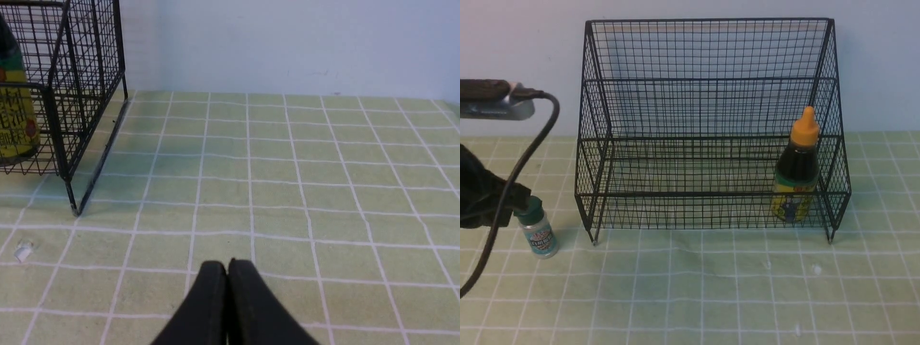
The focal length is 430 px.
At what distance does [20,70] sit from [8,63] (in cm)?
1.4

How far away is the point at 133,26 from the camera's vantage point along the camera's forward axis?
53.0 cm

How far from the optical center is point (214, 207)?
38.1 centimetres

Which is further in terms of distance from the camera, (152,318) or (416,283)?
(416,283)

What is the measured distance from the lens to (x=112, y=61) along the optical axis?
49.4cm

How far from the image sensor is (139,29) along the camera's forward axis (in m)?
0.533

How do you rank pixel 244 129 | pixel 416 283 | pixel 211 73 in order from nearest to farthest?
1. pixel 416 283
2. pixel 244 129
3. pixel 211 73

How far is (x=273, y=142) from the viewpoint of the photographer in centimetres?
48.0

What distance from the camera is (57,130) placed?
318 mm

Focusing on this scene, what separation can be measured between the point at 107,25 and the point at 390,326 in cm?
39.4

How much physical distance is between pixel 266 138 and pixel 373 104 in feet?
0.570

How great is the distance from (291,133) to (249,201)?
13.8 cm

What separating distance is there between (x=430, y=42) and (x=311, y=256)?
35.6 centimetres

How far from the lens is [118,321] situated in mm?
282

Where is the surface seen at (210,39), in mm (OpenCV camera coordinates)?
(-25, -165, 542)

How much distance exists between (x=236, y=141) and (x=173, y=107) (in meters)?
0.106

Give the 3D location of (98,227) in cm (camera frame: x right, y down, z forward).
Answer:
(-10.8, 4.6, 35.3)

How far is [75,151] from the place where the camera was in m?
0.366

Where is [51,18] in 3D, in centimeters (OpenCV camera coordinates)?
(-20.8, -17.9, 50.5)

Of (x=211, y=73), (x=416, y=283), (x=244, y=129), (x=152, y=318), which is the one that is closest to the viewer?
(x=152, y=318)

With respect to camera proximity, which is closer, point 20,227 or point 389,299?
point 389,299

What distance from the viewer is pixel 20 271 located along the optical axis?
0.312 meters

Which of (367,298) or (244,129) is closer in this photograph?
(367,298)
